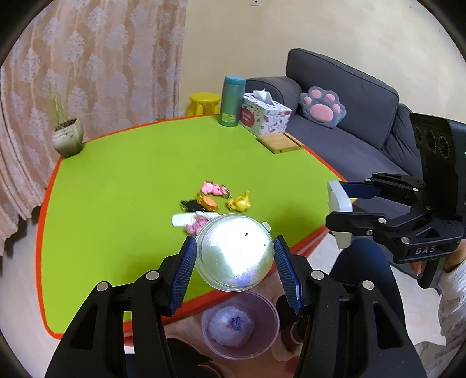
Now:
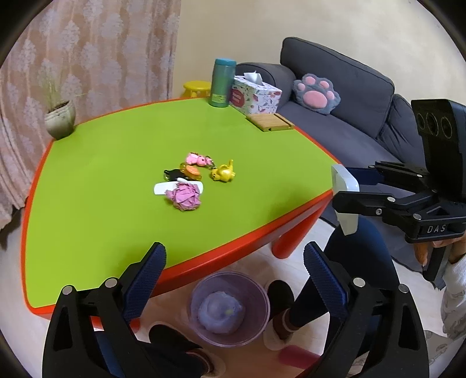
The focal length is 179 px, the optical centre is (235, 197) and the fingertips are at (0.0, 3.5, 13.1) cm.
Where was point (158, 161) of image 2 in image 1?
[173, 187]
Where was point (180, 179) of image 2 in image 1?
[199, 213]
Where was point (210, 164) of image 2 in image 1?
[225, 193]
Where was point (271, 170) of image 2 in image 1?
[283, 197]
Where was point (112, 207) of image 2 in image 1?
[130, 238]
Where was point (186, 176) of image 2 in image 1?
[203, 207]
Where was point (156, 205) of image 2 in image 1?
[175, 236]
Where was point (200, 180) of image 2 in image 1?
[217, 211]
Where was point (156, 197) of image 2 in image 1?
[174, 229]
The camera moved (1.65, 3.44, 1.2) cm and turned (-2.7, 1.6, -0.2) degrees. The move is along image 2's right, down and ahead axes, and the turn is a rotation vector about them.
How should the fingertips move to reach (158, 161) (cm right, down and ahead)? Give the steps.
In image 1: (173, 187)
Lens distortion: too large to triangulate
Depth ≈ 29.4 cm
Right of the camera ≈ -13.8 cm
Down from the camera ≈ -6.4 cm
From the fingertips = (right, down, depth) - fingertips = (-13.8, -6.4, 29.4) - (0.0, 3.5, 13.1) = (-13.8, -9.9, 16.3) cm
Between the fingers? no
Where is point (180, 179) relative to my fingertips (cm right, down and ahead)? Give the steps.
In image 1: (199, 213)
Lens distortion: small
Without the rotation = (199, 213) rotated by (2.7, -1.6, 0.2) degrees = (194, 204)
Disparity in y = 204 - 179 = 25 px
Pixels from centre = 204 - 197 = 7 px
Depth = (focal length · move down - pixels from centre · move ahead) / disparity = (179 · 3.44 - 7 · 1.2) / 25 = (615.76 - 8.4) / 25 = 607.36 / 25 = 24.3 cm
Right of the camera ≈ -7.7 cm
Down from the camera ≈ -2.4 cm
From the fingertips = (right, down, depth) - fingertips = (-7.7, -2.4, 24.3) - (0.0, 3.5, 13.1) = (-7.7, -5.9, 11.2) cm
Between the fingers? no
